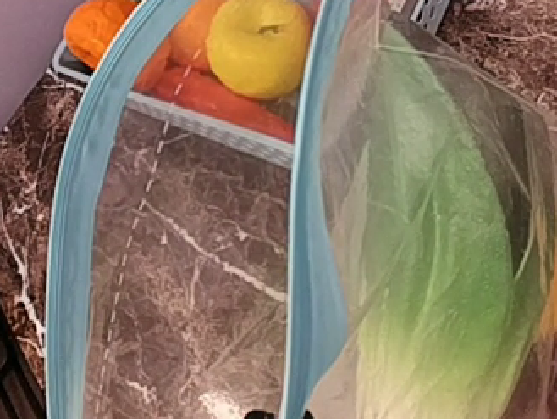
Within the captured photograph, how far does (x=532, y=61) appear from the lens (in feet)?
1.134

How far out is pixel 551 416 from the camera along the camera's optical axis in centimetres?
26.5

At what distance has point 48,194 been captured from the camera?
534mm

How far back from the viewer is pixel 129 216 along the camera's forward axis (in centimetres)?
46.7

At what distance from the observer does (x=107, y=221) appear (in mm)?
479

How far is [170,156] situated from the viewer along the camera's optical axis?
0.469m

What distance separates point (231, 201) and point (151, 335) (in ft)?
0.379

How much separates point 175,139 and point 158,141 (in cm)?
1.8

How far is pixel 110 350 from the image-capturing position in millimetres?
428

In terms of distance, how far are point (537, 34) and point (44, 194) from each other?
0.455 m

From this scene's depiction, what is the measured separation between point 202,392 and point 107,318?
111 millimetres

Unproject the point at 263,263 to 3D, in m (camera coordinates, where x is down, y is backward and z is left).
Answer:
(0.037, -0.391, 0.010)

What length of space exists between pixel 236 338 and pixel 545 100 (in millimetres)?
251

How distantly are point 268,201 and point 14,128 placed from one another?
365 millimetres

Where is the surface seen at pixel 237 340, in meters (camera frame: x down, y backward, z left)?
(0.087, -0.380, 0.027)

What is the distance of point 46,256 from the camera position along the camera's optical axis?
503mm

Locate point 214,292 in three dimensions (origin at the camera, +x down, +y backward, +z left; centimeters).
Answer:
(5.8, -40.3, 4.5)

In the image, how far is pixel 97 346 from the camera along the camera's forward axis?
437mm
